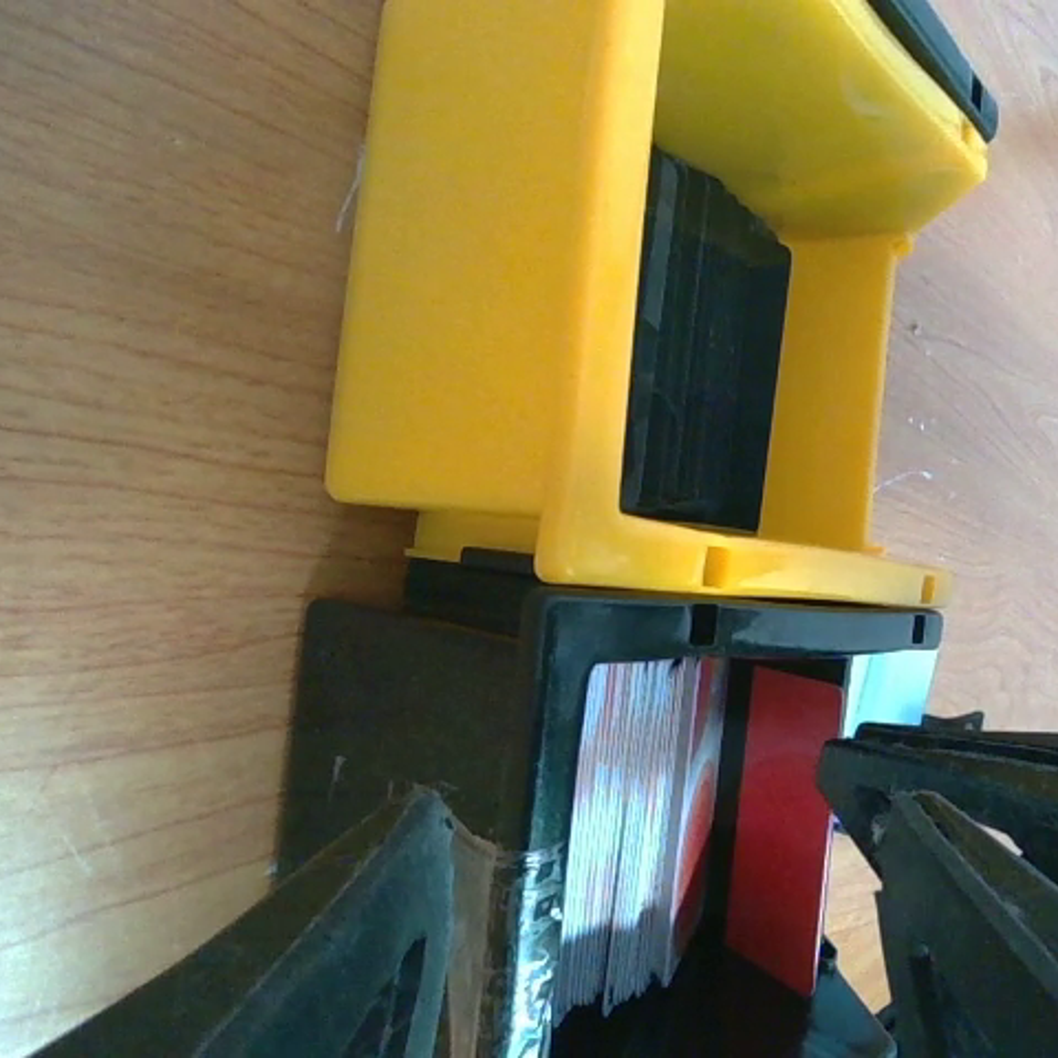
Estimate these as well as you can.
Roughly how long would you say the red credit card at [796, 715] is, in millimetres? 82 millimetres
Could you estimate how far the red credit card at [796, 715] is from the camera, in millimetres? 240 millimetres
